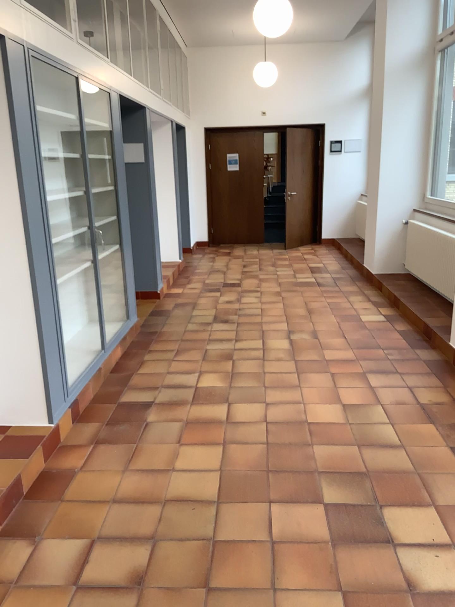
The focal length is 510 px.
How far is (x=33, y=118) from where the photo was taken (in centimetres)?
268

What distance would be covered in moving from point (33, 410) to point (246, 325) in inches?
92.4

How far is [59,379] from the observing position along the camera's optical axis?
296cm

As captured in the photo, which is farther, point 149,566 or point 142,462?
point 142,462

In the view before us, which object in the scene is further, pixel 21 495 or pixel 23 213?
pixel 23 213

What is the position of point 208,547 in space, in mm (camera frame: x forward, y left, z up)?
(2068, 73, -1020)

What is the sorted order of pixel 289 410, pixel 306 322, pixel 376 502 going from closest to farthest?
pixel 376 502
pixel 289 410
pixel 306 322

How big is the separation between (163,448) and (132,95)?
334cm

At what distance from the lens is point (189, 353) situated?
4.19 meters

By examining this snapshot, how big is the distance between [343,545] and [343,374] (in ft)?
5.60

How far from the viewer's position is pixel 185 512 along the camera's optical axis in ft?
7.49

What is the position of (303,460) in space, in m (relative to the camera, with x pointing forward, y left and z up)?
(2.66, -0.40, -0.85)

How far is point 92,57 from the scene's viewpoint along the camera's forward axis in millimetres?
3703

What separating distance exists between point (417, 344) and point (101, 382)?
2573mm

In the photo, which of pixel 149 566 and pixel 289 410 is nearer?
pixel 149 566

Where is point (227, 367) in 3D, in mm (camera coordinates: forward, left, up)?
(3883, -8, -540)

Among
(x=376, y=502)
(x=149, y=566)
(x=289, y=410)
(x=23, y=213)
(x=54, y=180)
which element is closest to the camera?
(x=149, y=566)

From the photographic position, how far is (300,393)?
3.41 m

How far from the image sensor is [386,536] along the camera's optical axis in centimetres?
212

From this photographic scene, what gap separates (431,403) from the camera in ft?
10.6

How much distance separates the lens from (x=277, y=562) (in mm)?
1992

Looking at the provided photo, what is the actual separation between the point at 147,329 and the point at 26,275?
6.90ft

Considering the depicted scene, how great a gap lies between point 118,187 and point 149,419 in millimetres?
2304
